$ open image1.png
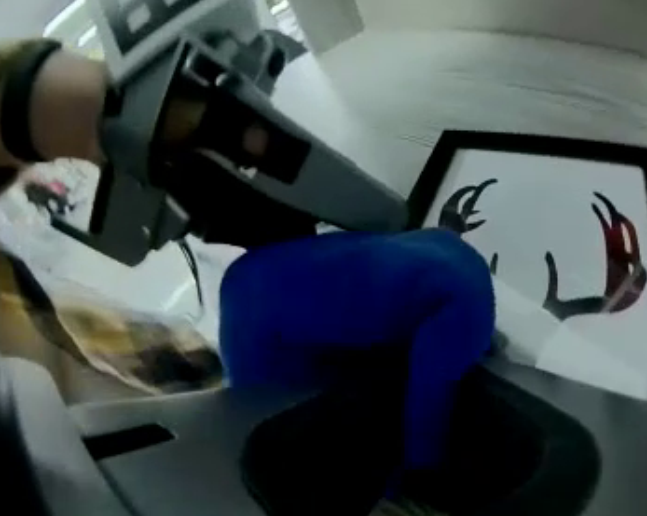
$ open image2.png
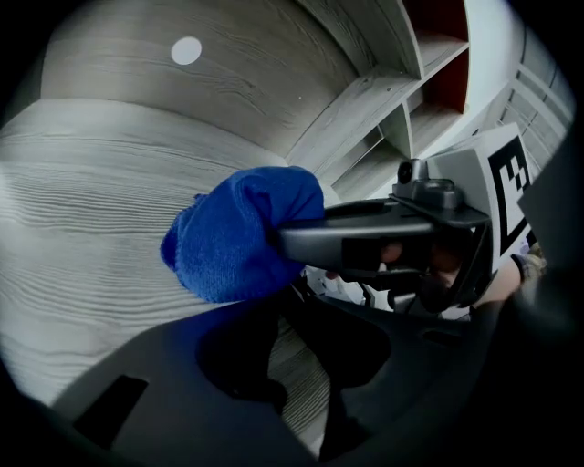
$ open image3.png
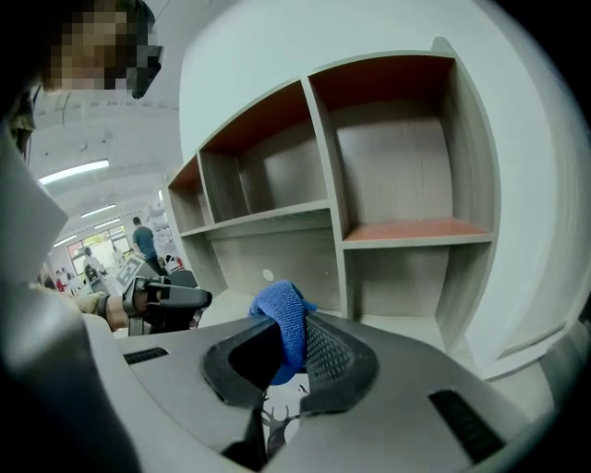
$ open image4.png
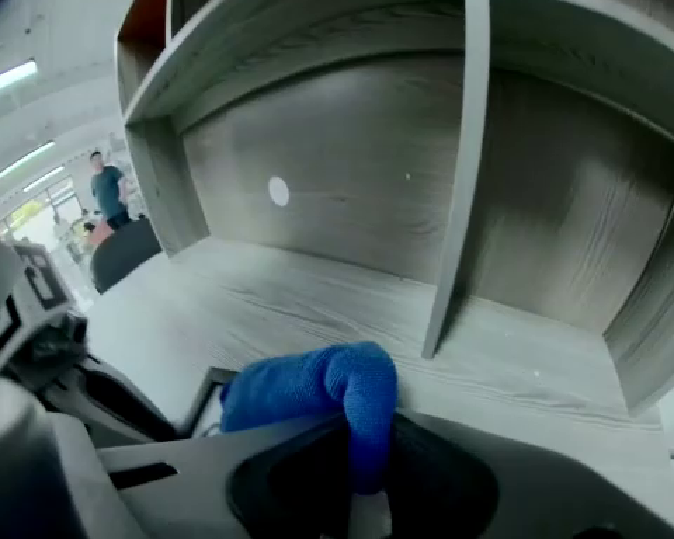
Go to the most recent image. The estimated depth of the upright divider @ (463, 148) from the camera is 96mm.
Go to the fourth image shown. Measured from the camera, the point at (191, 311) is 296mm away.
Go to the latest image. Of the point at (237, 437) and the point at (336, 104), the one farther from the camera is the point at (336, 104).
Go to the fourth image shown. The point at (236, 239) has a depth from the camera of 517mm.
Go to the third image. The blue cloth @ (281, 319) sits 85mm from the camera.
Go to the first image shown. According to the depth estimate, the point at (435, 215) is 153mm from the camera.
